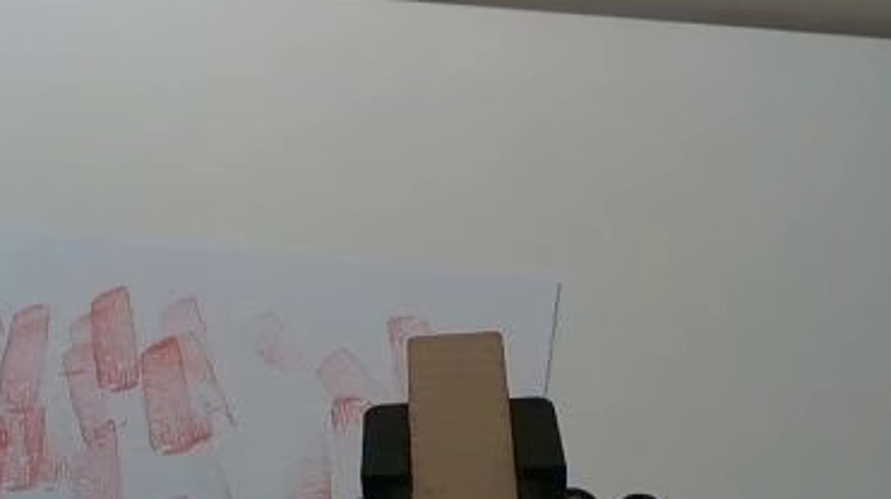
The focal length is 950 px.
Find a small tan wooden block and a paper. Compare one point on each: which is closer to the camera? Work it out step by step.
Small tan wooden block: pixel (459, 478), depth ~ 15.8 cm
Paper: pixel (246, 476), depth ~ 25.0 cm
Depths: 15.8 < 25.0
Closer: small tan wooden block
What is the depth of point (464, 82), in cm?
35.1
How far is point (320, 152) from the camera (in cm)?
33.1
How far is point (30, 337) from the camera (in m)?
0.286
